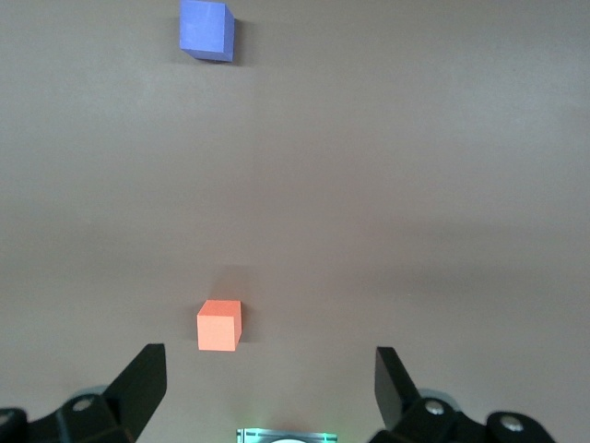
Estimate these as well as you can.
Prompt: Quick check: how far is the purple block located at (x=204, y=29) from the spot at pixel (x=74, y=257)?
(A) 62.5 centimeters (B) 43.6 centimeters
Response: (B) 43.6 centimeters

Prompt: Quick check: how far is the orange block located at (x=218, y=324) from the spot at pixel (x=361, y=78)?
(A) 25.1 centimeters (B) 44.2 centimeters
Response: (B) 44.2 centimeters

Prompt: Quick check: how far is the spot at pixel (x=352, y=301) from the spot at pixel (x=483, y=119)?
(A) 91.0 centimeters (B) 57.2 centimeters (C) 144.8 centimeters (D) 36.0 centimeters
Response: (D) 36.0 centimeters

